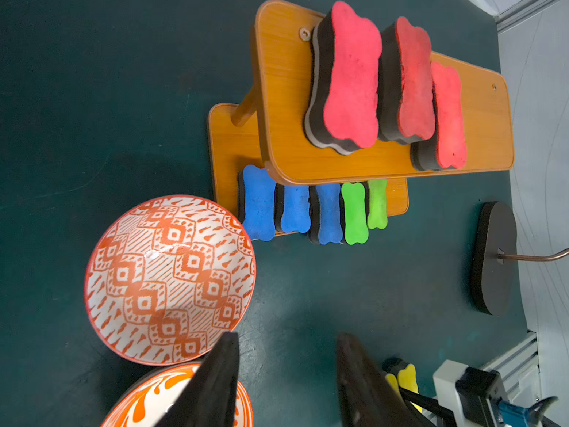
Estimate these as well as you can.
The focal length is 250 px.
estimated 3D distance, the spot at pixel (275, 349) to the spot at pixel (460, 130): 262 millimeters
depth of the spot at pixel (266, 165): 131 millimeters
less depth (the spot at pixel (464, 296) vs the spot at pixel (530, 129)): The spot at pixel (464, 296)
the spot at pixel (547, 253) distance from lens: 549 millimeters
